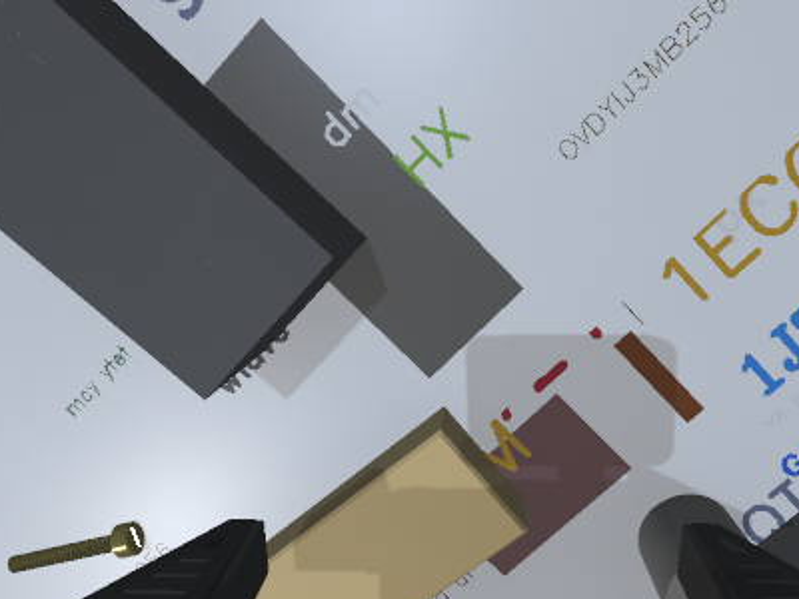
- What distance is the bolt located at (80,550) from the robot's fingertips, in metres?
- Roughly 0.173 m.
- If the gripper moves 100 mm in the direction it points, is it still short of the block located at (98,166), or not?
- no
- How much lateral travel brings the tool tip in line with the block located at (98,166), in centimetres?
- Best guess: 8.4 cm to the left.
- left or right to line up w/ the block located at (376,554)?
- Left, as far as I can tell.
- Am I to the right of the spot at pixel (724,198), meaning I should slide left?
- no
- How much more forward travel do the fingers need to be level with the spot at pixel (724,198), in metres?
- Something like 0.105 m.
